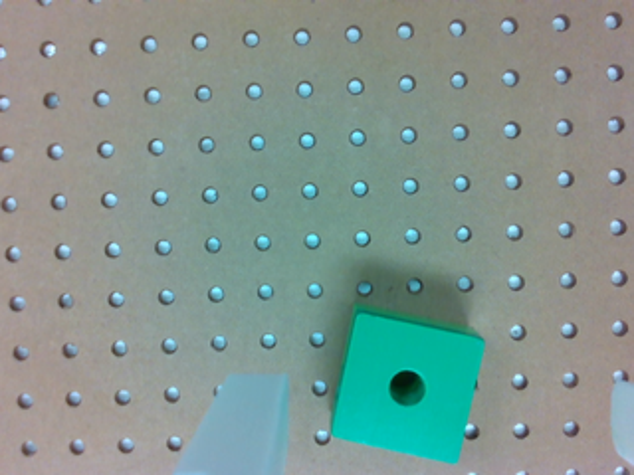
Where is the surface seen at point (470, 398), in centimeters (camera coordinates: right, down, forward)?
(6.9, 7.4, 27.9)

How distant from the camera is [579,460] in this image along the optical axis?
0.312 meters

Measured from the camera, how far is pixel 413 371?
0.278 metres

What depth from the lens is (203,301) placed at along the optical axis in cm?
30.9

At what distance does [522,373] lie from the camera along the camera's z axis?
1.014ft

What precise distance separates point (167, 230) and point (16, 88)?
0.336ft

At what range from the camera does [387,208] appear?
0.305 metres

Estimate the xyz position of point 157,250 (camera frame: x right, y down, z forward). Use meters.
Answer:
(-0.082, 0.007, 0.308)

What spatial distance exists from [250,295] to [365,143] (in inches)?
3.80

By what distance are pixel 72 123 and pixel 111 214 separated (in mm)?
49

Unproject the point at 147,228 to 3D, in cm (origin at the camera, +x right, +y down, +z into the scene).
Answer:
(-8.6, -0.4, 30.8)

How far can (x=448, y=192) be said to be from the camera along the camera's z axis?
30.4cm

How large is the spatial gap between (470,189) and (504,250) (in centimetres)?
3.5

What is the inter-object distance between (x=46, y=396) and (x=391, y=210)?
20.0 cm

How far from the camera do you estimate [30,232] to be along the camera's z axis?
309mm

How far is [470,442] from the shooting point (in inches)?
12.28

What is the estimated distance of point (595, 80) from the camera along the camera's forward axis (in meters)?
0.300

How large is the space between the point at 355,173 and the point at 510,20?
10.5 cm
